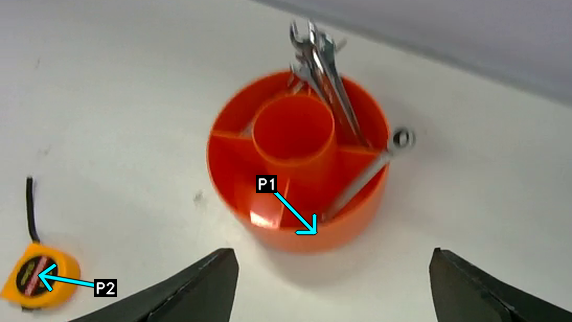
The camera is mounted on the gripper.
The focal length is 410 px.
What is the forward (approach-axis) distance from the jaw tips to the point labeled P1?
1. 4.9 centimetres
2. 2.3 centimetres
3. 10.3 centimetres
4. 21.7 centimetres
3
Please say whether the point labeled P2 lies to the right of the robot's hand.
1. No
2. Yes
1
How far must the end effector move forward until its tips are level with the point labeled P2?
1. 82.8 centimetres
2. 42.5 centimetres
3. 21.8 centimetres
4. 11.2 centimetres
4
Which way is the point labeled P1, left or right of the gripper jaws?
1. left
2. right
1
